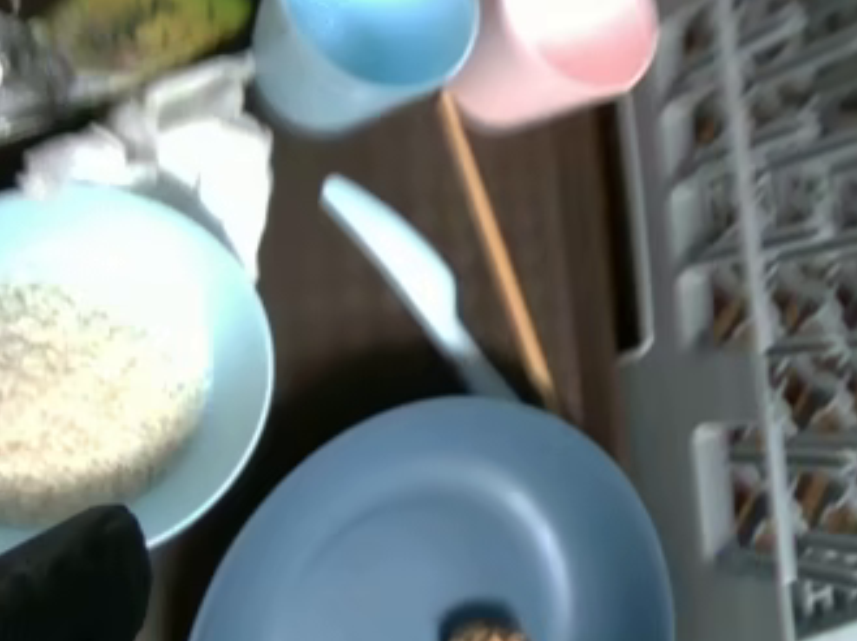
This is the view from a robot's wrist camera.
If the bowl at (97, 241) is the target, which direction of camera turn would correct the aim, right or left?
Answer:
left
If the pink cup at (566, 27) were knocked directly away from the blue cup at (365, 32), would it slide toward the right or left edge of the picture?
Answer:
right
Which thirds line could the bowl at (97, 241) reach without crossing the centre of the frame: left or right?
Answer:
left
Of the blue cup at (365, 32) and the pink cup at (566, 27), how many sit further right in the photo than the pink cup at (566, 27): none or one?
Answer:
none
